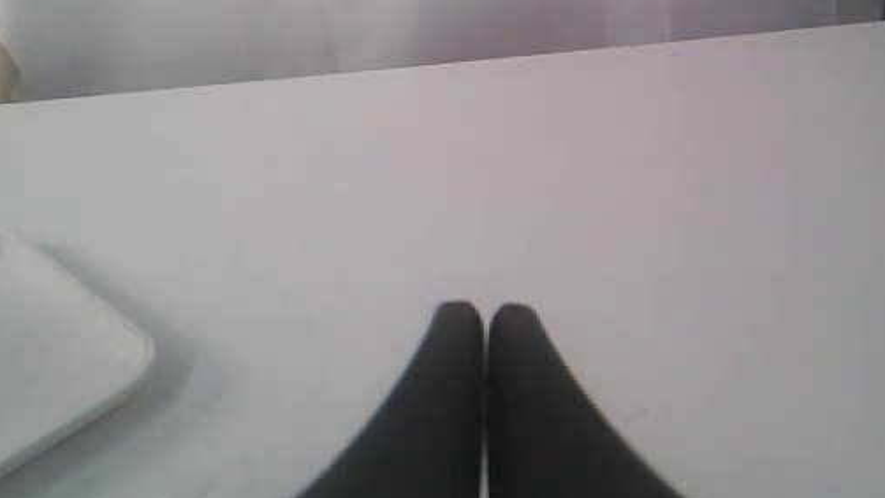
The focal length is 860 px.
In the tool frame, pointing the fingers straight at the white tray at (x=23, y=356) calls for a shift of 23.1 centimeters to the left and 18.1 centimeters down.
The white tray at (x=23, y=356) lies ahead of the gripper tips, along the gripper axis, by 29.2 centimeters.
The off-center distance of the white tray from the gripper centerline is 23.1 centimeters to the left.
